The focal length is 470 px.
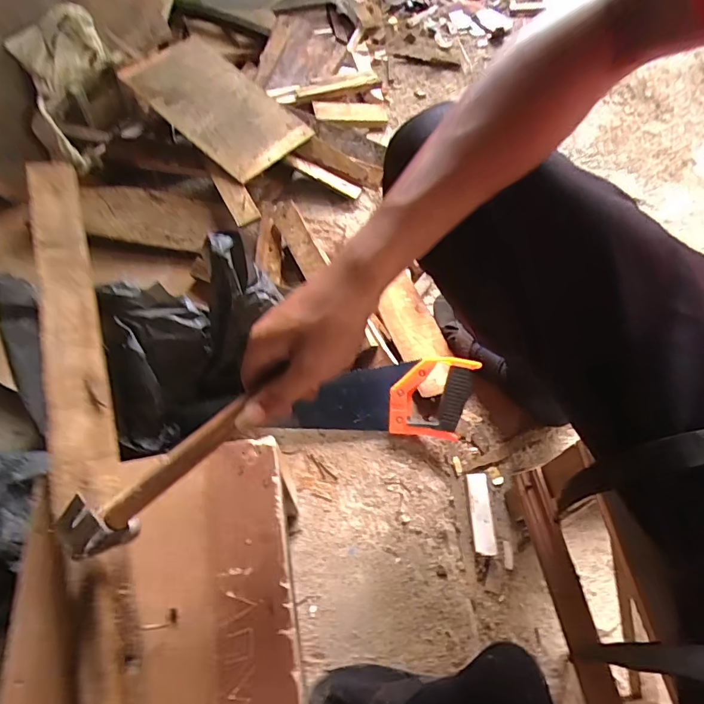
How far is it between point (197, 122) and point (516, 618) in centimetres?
95.4

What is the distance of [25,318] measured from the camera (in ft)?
2.01

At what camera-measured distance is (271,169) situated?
2.912 feet

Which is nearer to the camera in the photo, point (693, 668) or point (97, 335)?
point (693, 668)

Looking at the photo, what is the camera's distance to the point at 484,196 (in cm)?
34.6

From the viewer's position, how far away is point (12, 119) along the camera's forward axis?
0.88 meters

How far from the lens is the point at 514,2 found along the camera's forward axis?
141.4 cm

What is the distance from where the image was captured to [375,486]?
2.140 ft

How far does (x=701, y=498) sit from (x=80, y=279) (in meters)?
0.59

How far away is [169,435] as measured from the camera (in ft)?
2.13

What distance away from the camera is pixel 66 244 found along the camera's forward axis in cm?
53.9

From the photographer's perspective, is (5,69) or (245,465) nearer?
(245,465)

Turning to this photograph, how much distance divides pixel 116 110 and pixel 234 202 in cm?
45.0

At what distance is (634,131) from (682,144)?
0.355 feet

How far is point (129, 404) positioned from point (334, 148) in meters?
0.62

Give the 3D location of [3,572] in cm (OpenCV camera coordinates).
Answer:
(-34.4, 21.8, 46.7)

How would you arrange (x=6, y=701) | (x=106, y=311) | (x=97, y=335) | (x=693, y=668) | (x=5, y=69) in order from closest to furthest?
(x=693, y=668)
(x=6, y=701)
(x=97, y=335)
(x=106, y=311)
(x=5, y=69)

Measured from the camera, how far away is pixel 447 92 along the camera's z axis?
118.2 centimetres

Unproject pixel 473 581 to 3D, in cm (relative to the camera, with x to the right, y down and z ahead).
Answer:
(15.7, 29.9, 61.5)

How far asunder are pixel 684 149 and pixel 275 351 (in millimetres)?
1204

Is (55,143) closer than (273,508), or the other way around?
(273,508)

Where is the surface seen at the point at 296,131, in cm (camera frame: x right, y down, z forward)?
(-10.8, -43.1, 92.3)

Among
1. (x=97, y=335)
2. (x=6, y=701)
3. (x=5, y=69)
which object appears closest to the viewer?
(x=6, y=701)
